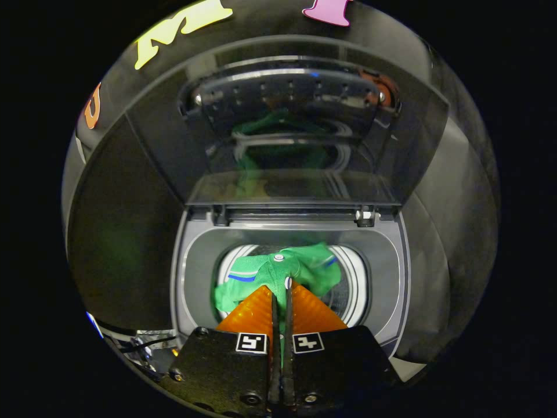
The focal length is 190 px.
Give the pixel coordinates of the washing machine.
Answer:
(395, 273)

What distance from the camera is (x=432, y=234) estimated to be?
1.302 ft

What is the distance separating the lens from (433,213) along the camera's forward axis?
1.319 ft

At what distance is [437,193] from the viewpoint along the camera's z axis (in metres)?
0.387

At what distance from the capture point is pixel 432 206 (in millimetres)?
407
